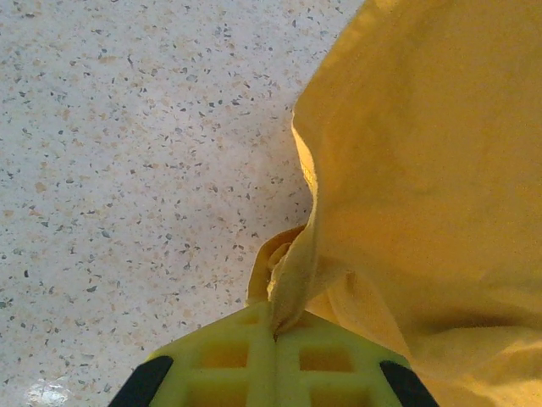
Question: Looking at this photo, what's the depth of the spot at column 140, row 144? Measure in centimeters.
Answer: It's roughly 16.1 centimeters from the lens.

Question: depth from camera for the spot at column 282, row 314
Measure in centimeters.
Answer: Roughly 8.0 centimeters.

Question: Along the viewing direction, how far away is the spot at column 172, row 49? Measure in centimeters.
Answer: 16.8 centimeters or so.

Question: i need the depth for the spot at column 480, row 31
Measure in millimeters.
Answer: Roughly 189 millimeters from the viewpoint.

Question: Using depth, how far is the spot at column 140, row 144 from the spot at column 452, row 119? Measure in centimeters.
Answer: The distance is about 16.7 centimeters.

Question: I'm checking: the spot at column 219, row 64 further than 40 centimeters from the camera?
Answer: no

